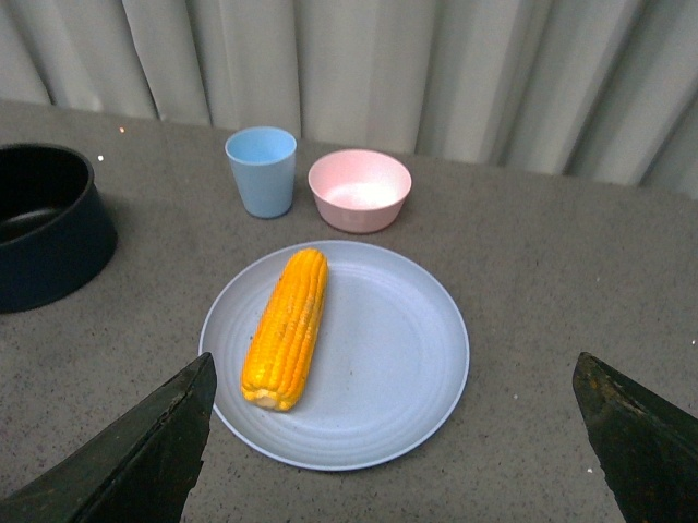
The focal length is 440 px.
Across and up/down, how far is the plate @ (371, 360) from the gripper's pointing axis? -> right: 0.4 inches; down: 7.6 inches
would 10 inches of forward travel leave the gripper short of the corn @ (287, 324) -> no
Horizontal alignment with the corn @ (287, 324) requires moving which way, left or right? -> left
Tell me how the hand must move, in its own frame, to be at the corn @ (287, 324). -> left: 2.3 inches; down: 5.7 inches; forward: 7.9 inches
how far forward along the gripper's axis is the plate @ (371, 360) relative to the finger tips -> approx. 8.4 inches
